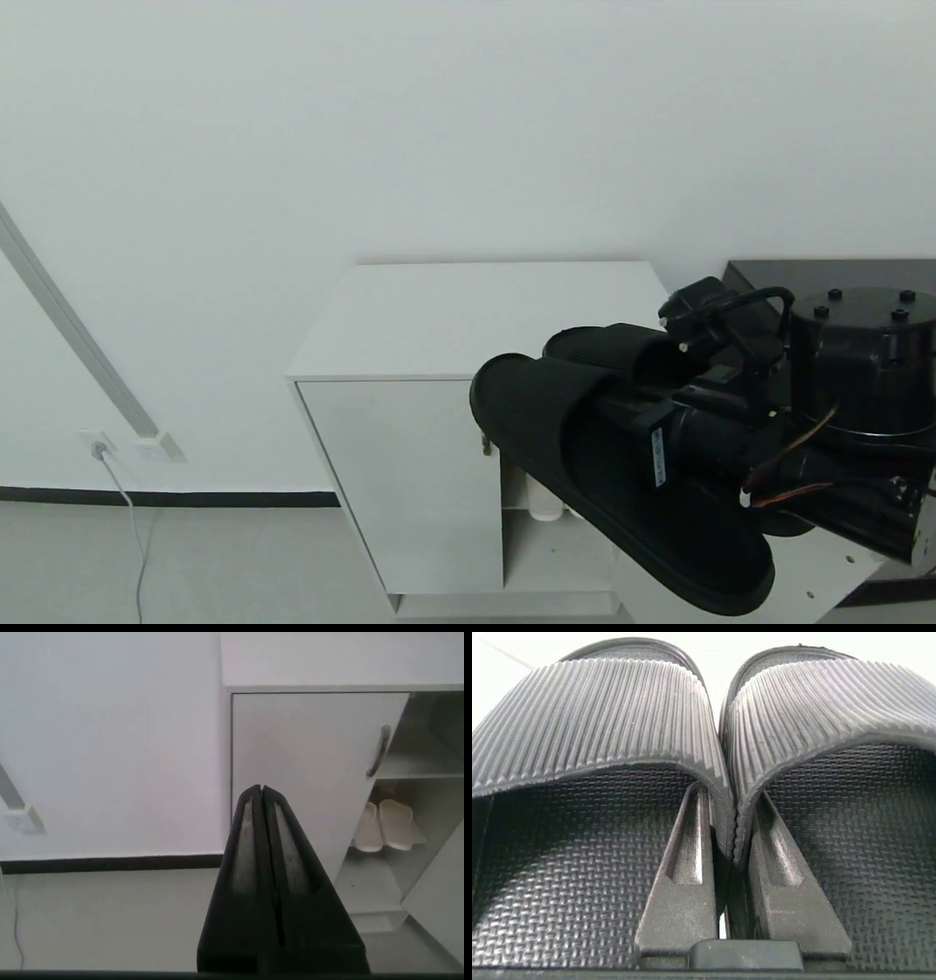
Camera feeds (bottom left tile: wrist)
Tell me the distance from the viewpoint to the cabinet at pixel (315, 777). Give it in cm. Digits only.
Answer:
51.4
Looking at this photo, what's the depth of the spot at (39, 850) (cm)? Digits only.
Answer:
104.0
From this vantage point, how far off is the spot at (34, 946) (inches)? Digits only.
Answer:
37.3
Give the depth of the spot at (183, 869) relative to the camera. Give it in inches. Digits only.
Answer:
44.6
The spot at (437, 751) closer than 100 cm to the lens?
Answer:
Yes.
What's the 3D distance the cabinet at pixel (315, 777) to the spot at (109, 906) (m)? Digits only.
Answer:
0.830
